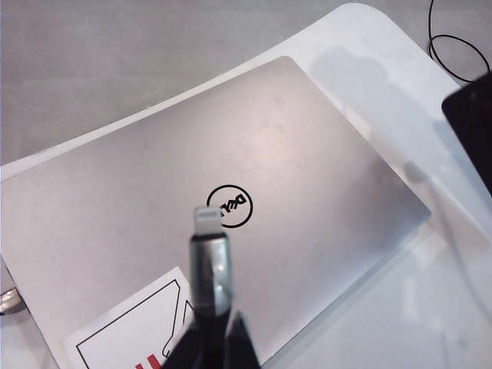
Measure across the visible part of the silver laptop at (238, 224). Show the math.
True span: about 32.5 cm
Endpoints: (33, 316), (382, 160)
Apparent span = sqrt((382 - 33)^2 + (316 - 160)^2) = 382 px
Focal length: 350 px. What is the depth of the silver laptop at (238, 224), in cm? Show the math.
Distance from the camera = focal length * true span / apparent span = 350 * 32.5 / 382 = 29.8 cm
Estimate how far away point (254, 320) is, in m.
0.27
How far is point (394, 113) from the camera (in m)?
0.41
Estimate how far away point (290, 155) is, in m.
0.34
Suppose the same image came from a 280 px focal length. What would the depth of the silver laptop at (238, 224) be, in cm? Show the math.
Distance from the camera = focal length * true span / apparent span = 280 * 32.5 / 382 = 23.8 cm
